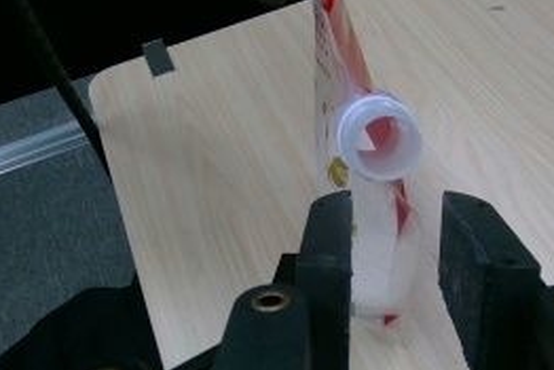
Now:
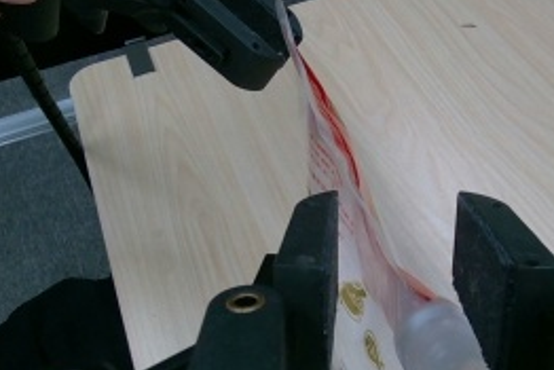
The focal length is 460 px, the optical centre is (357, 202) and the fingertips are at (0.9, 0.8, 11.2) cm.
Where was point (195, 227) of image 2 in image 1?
[224, 226]
